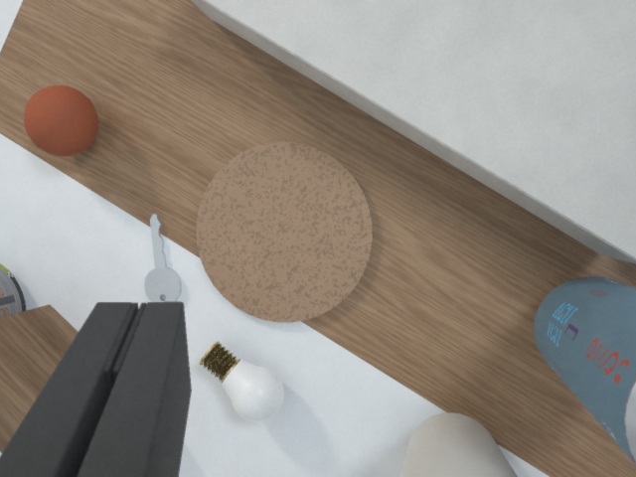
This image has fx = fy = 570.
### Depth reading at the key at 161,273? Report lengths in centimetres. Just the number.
32.5

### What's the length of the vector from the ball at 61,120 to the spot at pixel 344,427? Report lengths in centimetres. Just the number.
22.8

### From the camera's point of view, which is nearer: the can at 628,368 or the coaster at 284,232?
can

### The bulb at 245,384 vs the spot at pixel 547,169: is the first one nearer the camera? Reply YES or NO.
NO

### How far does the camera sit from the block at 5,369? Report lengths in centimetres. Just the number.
27.6

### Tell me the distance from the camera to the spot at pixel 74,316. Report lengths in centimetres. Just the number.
34.0

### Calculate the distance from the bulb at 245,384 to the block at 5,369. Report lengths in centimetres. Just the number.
12.2

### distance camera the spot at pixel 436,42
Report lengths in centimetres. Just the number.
24.3

